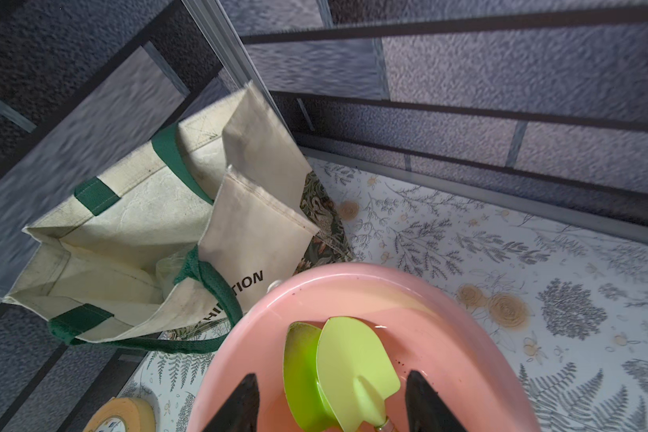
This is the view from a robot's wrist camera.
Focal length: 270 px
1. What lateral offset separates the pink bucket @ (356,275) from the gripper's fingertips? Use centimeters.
It's 1.8 cm to the right.
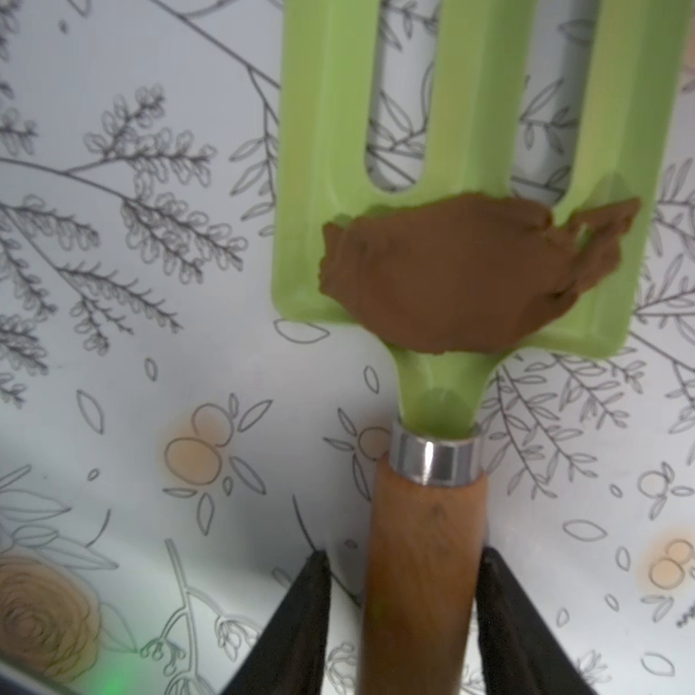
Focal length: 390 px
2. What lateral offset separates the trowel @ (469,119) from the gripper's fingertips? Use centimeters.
It's 1.2 cm to the right.
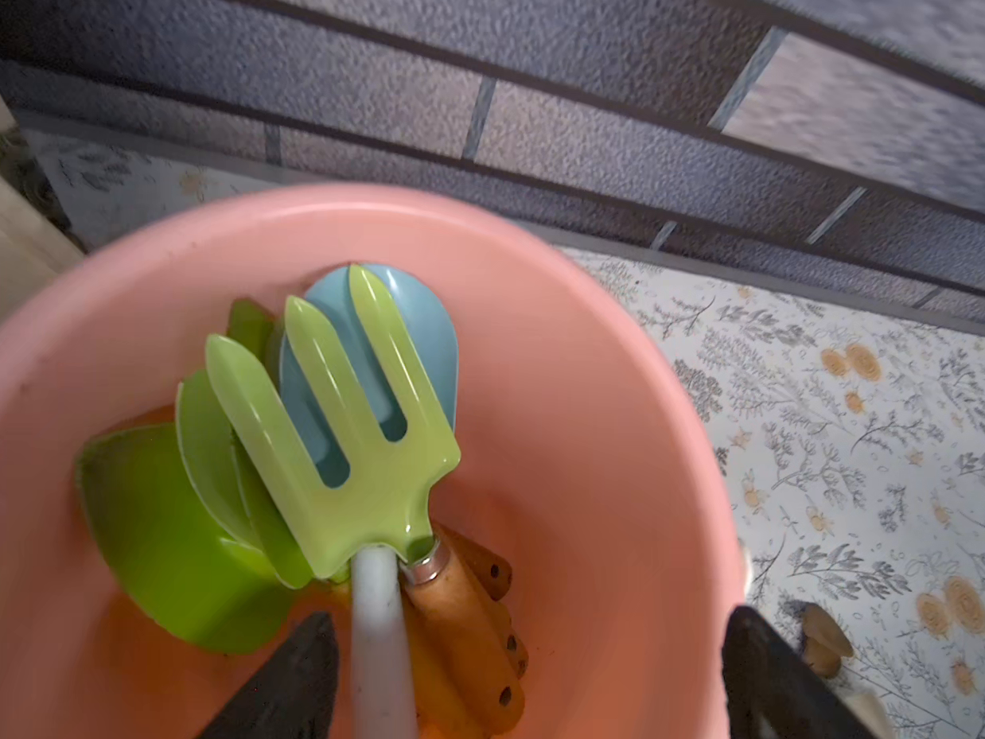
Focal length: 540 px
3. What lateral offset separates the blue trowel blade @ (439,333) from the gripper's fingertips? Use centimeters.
It's 3.3 cm to the left.
